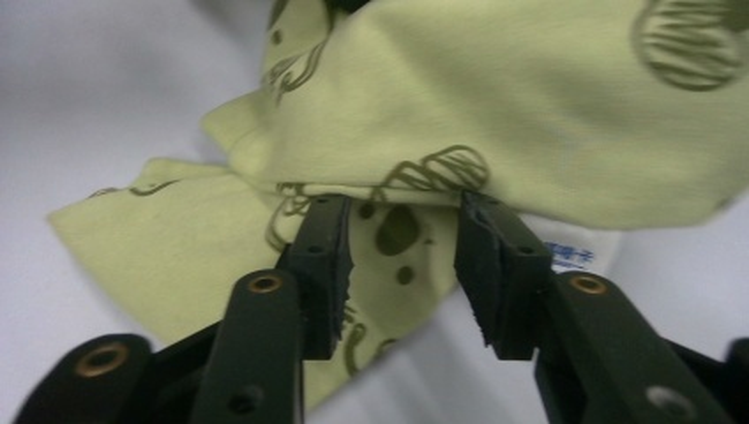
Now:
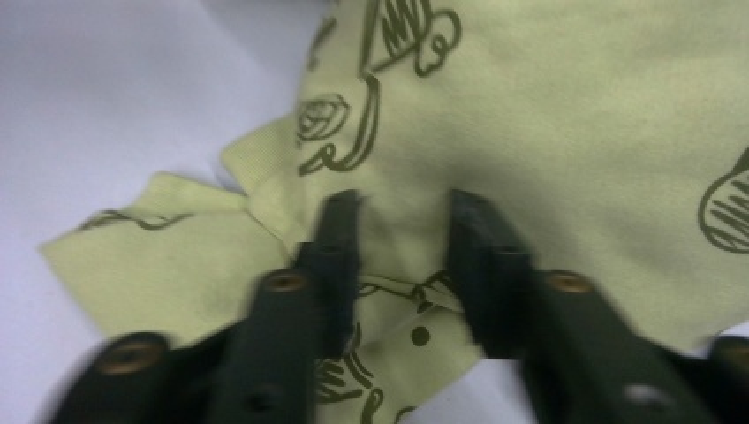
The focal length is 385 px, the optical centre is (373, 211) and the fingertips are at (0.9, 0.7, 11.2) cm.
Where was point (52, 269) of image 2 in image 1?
[56, 233]
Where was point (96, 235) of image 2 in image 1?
[94, 204]
